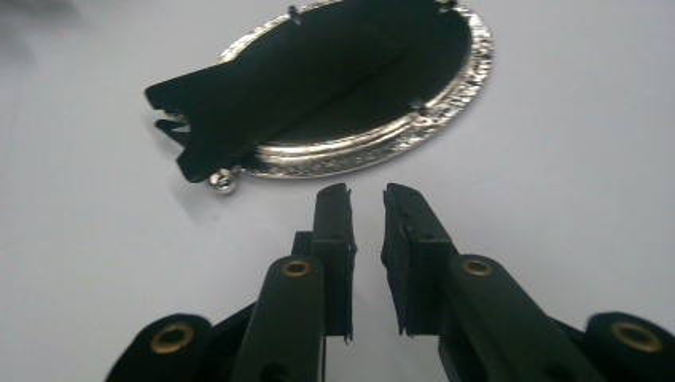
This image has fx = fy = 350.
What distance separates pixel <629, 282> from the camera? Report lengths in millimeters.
129 millimeters or so.
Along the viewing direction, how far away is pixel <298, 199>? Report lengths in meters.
Around 0.154 meters.
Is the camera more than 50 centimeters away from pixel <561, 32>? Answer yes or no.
no
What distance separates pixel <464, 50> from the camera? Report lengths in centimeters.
Estimated at 18.6 centimeters.
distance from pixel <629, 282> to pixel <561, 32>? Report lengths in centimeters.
Around 15.2 centimeters, point to point.
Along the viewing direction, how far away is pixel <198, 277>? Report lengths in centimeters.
It's roughly 13.7 centimeters from the lens.
